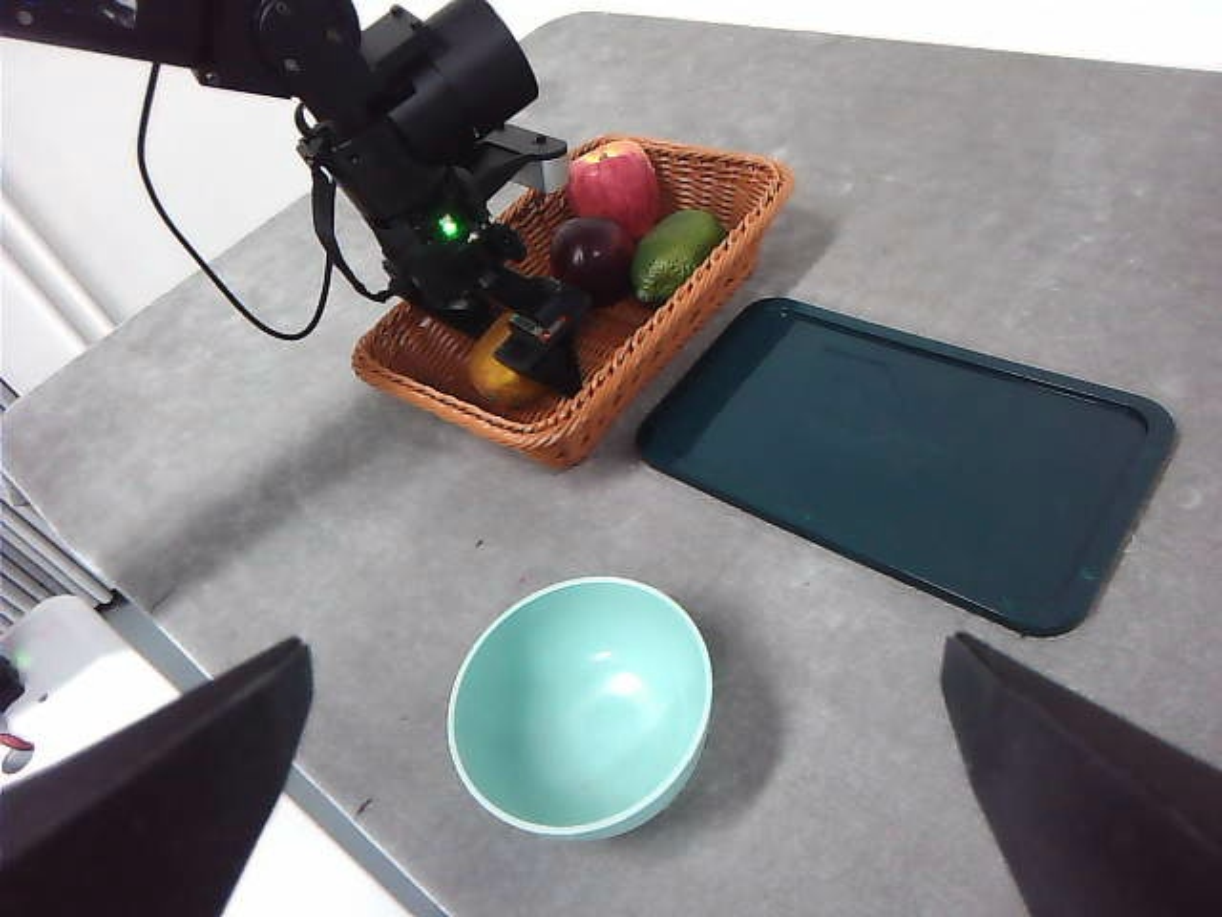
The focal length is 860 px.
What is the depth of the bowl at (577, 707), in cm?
39.7
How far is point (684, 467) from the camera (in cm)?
51.8
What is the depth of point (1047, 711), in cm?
9.7
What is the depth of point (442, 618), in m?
0.490
